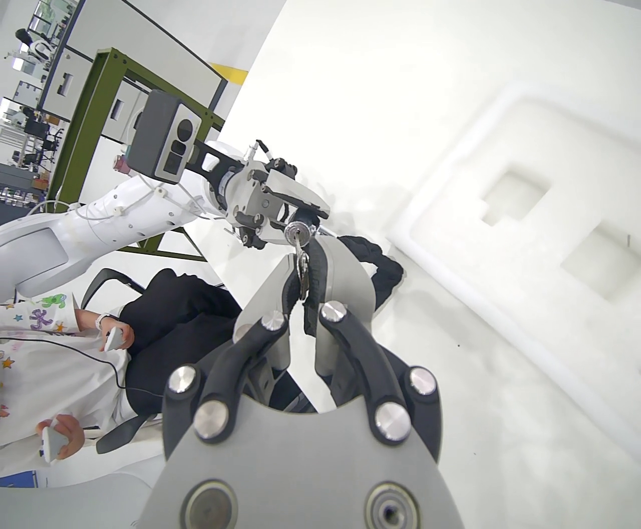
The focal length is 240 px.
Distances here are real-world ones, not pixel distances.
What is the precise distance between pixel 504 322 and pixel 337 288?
19.7cm

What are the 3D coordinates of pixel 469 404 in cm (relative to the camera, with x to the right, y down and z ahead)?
(16.8, 15.8, 24.2)

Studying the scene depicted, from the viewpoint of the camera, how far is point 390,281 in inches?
10.70

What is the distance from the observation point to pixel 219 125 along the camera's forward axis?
0.958 metres

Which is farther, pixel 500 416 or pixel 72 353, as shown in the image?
pixel 72 353

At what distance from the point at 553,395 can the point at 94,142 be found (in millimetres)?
1139

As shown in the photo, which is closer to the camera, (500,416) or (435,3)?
(500,416)

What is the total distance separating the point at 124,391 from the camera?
67.6 centimetres

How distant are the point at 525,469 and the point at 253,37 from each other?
2239 millimetres

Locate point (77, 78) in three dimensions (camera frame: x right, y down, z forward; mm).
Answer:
(-1181, -898, 1081)

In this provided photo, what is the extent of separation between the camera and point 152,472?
0.293 m

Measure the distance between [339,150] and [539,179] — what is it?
0.810 ft

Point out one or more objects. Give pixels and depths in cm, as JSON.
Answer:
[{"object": "silver key", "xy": [302, 272], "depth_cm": 11.7}]

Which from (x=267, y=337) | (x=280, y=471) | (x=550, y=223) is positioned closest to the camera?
(x=280, y=471)

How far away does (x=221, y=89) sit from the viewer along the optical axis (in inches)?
65.94

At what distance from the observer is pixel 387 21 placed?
32.8cm

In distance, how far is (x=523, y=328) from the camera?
195 mm

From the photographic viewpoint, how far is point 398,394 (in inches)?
2.47
